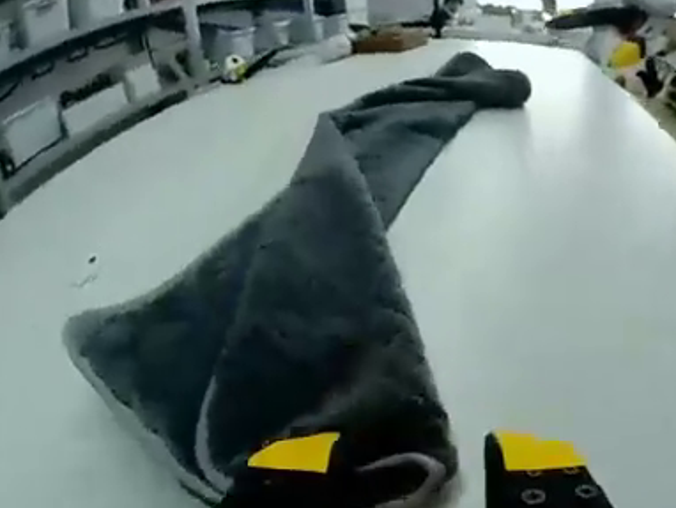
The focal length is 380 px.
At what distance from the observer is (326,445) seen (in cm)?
9.7

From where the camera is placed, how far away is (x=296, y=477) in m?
0.083

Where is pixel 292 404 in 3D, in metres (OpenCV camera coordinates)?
(-0.021, 0.064, 0.152)

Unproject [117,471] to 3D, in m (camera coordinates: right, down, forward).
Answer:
(-0.114, 0.101, 0.137)

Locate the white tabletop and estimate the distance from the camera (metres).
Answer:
[616, 291], 0.178 metres

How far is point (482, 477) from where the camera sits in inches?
4.66

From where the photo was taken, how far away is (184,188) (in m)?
0.399

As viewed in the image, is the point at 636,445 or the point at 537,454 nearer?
the point at 537,454

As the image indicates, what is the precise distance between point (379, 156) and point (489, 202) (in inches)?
4.63

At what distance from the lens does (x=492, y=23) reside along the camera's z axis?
2.809 meters

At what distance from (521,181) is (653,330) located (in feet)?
0.608

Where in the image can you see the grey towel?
[301, 298]

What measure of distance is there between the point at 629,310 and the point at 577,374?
0.203 feet

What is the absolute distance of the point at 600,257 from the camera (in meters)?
0.203

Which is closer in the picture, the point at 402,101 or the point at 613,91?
the point at 402,101

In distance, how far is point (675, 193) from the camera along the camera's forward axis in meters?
0.254

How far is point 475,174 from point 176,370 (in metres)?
0.284

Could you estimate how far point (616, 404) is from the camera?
12.4 cm

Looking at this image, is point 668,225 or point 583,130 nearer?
point 668,225
